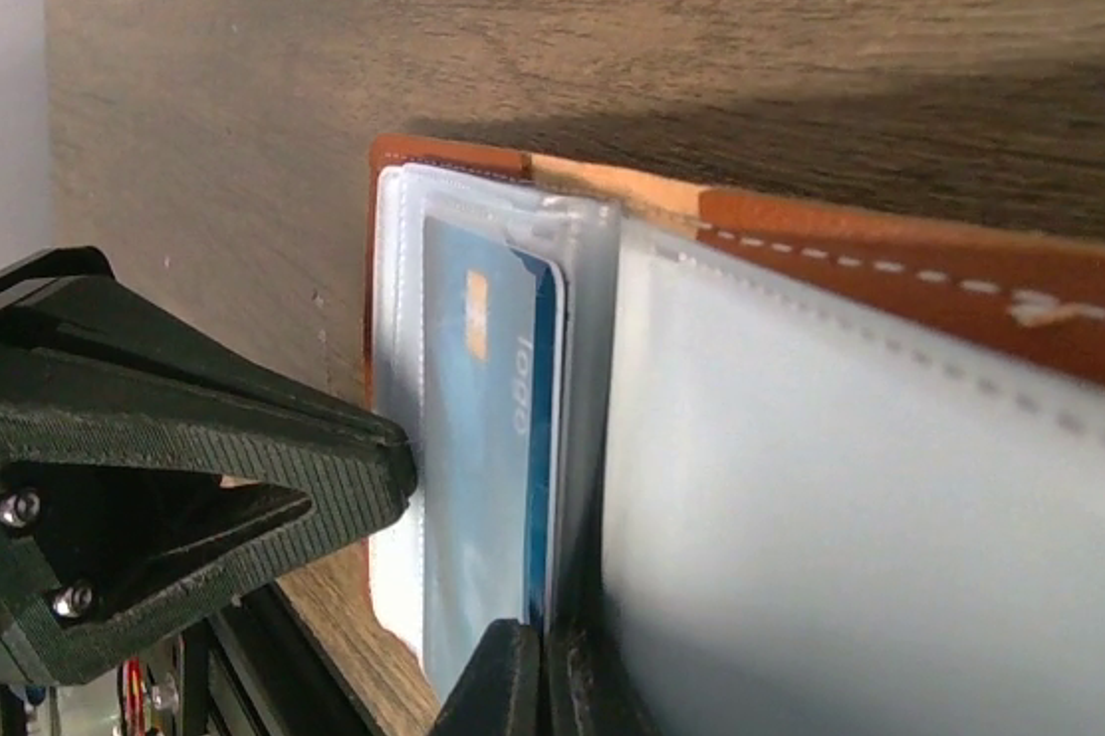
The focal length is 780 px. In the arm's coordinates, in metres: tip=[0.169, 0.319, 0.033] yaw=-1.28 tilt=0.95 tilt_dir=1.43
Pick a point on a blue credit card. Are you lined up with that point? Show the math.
Blue credit card: pixel (492, 296)
Where the gripper would land if lowered straight down: (664, 623)
Error right in the picture ≈ -0.012 m
Error up in the picture ≈ 0.045 m
Picture right, in the arm's axes = (cos(yaw), sin(yaw)) = (cos(-1.28), sin(-1.28)) = (0.287, -0.958)
Picture up, in the arm's axes = (-sin(yaw), cos(yaw)) = (0.958, 0.287)
Move = error right × picture right + error up × picture up = -0.012 × (0.287, -0.958) + 0.045 × (0.958, 0.287) = (0.040, 0.024) m
New position = tip + move = (0.169, 0.319) + (0.040, 0.024) = (0.209, 0.343) m
Length of the move = √(0.040² + 0.024²) = 0.047 m
Lined up (within 0.02 m)? 0.047 ≥ 0.02, so no
